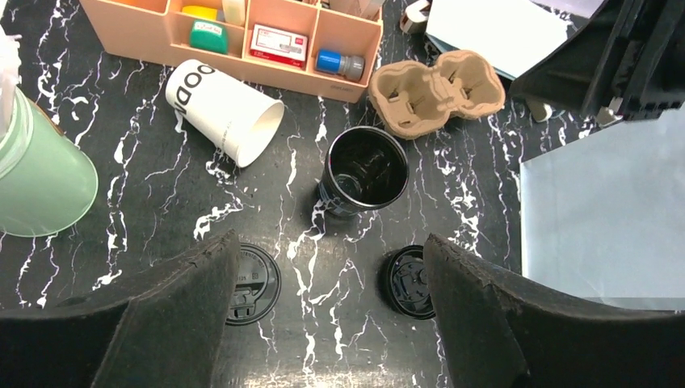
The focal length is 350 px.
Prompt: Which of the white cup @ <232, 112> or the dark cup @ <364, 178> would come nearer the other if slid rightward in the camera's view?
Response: The white cup.

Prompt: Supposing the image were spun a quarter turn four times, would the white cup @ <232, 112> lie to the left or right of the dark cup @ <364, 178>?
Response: Left.

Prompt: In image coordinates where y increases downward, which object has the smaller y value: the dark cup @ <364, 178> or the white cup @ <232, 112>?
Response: The white cup.

